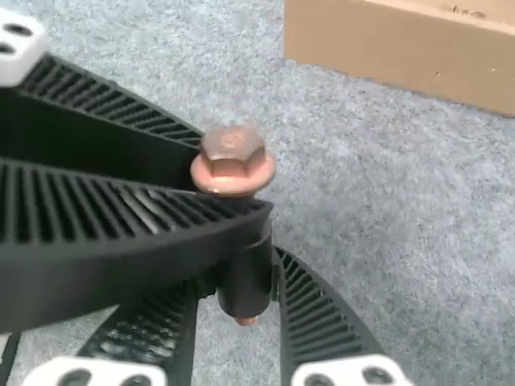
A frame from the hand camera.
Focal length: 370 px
farther item, the cardboard box vs the copper hex-head bolt seen at [233, 166] ... The cardboard box
